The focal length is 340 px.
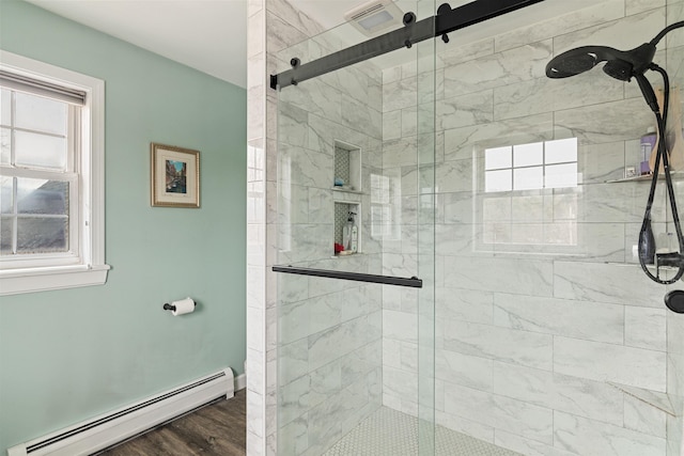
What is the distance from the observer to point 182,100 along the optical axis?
7.50 feet

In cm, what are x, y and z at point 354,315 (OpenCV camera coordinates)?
(7, 47, 184)

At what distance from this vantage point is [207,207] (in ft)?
8.07

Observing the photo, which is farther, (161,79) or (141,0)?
(161,79)

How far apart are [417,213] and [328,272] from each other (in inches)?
18.8

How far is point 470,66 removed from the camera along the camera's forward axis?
6.26 ft

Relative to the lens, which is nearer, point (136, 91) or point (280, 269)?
point (280, 269)

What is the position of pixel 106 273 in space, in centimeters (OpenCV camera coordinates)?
(-132, 26, 193)

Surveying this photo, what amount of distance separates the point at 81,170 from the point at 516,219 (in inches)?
94.0

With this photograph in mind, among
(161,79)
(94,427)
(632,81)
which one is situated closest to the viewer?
(632,81)

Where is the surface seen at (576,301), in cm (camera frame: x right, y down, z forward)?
(115, 36, 168)

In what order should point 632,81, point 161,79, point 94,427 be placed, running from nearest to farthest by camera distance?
1. point 632,81
2. point 94,427
3. point 161,79

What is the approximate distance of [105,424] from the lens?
1870 millimetres

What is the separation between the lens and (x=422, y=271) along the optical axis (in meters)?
1.29

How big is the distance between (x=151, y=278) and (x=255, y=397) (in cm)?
106

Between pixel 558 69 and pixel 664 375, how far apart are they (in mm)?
1452

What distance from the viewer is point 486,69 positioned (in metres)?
1.87

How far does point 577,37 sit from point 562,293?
4.06 ft

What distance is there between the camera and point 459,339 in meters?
1.98

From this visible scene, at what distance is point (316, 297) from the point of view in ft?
5.50

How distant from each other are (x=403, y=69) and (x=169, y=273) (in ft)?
6.06

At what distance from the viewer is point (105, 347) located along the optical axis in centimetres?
193
